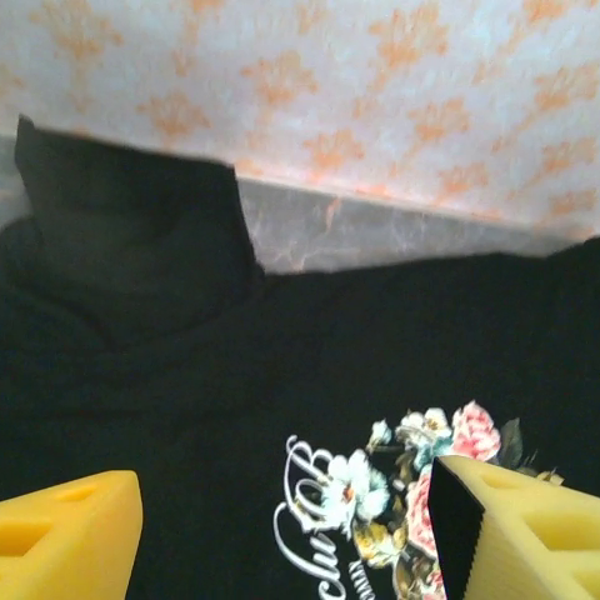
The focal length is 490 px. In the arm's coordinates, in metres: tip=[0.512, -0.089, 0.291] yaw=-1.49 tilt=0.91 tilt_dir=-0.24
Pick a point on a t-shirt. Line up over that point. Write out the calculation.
T-shirt: pixel (134, 363)
Where the gripper would land: (138, 500)
Gap right in the image ≈ -0.012 m
Gap up in the image ≈ 0.093 m
Image right, in the arm's axes = (cos(yaw), sin(yaw)) = (cos(-1.49), sin(-1.49)) = (0.081, -0.997)
Image up, in the arm's axes = (-sin(yaw), cos(yaw)) = (0.997, 0.081)
Move = gap right × image right + gap up × image up = -0.012 × (0.081, -0.997) + 0.093 × (0.997, 0.081) = (0.092, 0.019) m
Target = tip + move = (0.512, -0.089) + (0.092, 0.019) = (0.604, -0.070) m
Distance to move = √(0.092² + 0.019²) = 0.094 m
Lined up already (within 0.02 m)? 0.094 ≥ 0.02, so no
